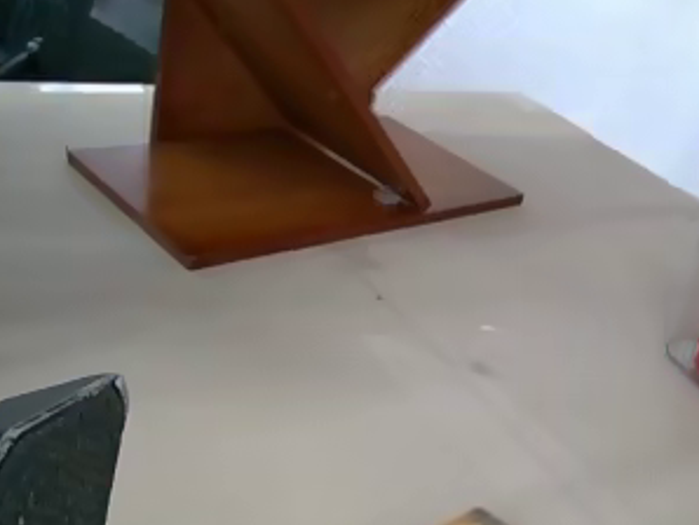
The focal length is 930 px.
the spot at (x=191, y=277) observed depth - 50 cm
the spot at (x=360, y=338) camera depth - 47 cm
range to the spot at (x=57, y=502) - 8 cm
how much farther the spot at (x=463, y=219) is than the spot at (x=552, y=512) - 25 cm
